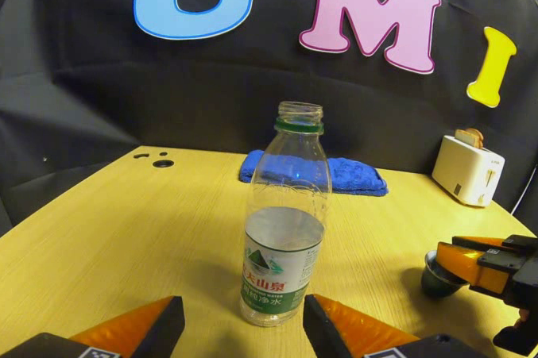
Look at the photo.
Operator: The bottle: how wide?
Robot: 6 centimetres
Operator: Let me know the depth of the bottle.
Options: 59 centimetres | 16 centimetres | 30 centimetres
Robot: 16 centimetres
